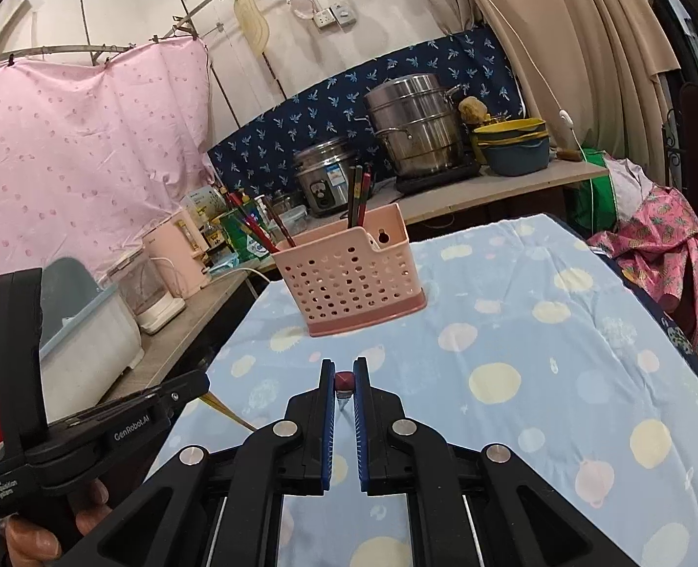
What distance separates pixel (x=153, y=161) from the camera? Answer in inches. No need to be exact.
roughly 39 inches

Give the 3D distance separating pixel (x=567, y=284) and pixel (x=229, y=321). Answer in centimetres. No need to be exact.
roughly 87 centimetres

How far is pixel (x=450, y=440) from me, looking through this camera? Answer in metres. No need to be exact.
roughly 0.23 metres

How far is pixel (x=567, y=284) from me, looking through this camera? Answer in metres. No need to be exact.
roughly 0.33 metres

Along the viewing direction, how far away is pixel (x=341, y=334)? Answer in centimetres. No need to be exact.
roughly 44 centimetres

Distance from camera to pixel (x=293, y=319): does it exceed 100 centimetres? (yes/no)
no

